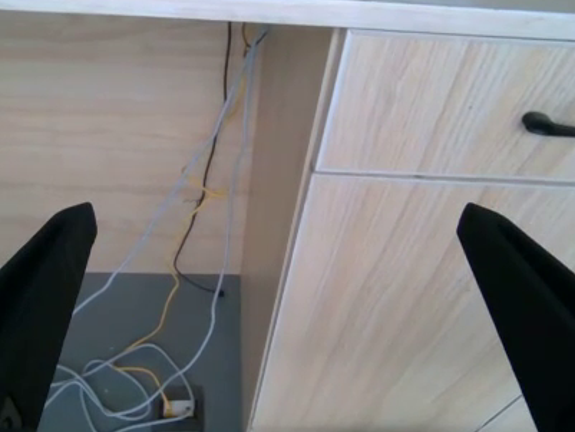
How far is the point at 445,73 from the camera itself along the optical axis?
1.069 feet

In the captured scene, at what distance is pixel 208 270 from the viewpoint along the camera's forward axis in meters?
1.324

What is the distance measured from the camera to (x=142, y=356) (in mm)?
1156

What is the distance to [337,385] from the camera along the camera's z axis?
2.362ft

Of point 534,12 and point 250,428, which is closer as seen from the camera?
point 534,12

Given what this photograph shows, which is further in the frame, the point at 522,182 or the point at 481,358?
the point at 481,358

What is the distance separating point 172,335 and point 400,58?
1037 mm

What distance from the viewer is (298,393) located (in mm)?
745

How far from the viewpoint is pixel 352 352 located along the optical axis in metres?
0.633

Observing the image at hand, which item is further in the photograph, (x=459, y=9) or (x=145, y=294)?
(x=145, y=294)

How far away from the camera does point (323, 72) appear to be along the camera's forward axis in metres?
0.335

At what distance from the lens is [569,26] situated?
30.9 cm

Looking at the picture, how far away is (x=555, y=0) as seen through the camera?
31.4 cm

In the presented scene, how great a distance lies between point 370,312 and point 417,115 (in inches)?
10.81

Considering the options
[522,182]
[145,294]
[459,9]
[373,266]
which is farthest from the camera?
[145,294]

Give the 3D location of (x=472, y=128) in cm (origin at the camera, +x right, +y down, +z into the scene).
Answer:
(13.3, -6.2, 36.2)

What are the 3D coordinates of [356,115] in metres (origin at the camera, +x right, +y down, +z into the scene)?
(0.048, -0.069, 0.346)

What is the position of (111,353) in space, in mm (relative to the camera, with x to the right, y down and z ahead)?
(-433, 341, 1147)

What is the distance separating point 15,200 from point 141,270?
373 mm

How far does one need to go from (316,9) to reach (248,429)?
791 millimetres

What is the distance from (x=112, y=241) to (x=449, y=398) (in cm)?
86.4

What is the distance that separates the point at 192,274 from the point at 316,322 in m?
0.811

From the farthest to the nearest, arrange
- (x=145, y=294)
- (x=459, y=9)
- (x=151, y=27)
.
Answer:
(x=145, y=294) > (x=151, y=27) > (x=459, y=9)
